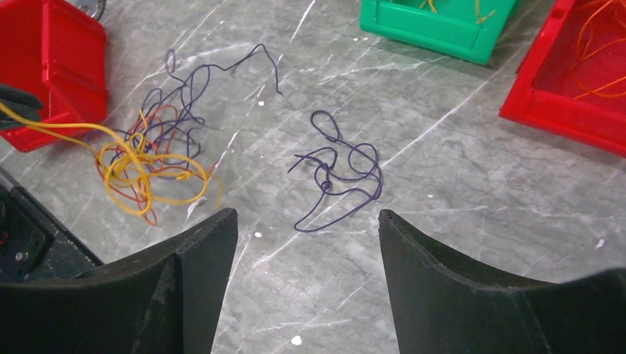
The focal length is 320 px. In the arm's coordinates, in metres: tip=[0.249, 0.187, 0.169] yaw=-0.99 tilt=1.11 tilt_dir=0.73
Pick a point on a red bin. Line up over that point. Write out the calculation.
Red bin: at (53, 40)
Spot straight below the gripper: (363, 230)
Gap right in the image ≈ -0.336 m
Gap up in the image ≈ 0.216 m
Image right, in the arm's axes = (cos(yaw), sin(yaw)) = (cos(-0.99), sin(-0.99)) = (0.549, -0.836)
Image up, in the arm's axes = (-sin(yaw), cos(yaw)) = (0.836, 0.549)
Move = gap right × image right + gap up × image up = -0.336 × (0.549, -0.836) + 0.216 × (0.836, 0.549) = (-0.004, 0.399) m
Target = tip + move = (0.249, 0.187) + (-0.004, 0.399) = (0.245, 0.586) m
Length of the move = √((-0.004)² + 0.399²) = 0.399 m
Lined up before moving (within 0.02 m)? 0.399 ≥ 0.02, so no
